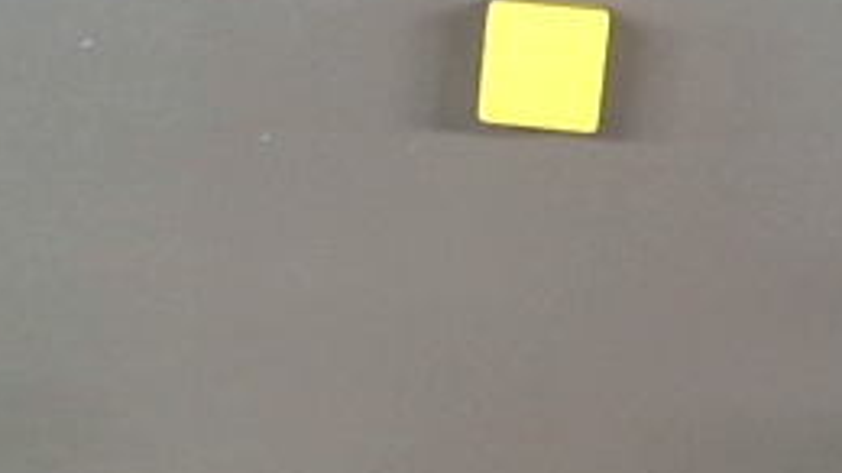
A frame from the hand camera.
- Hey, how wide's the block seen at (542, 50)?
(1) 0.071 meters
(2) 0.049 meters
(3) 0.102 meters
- (2) 0.049 meters
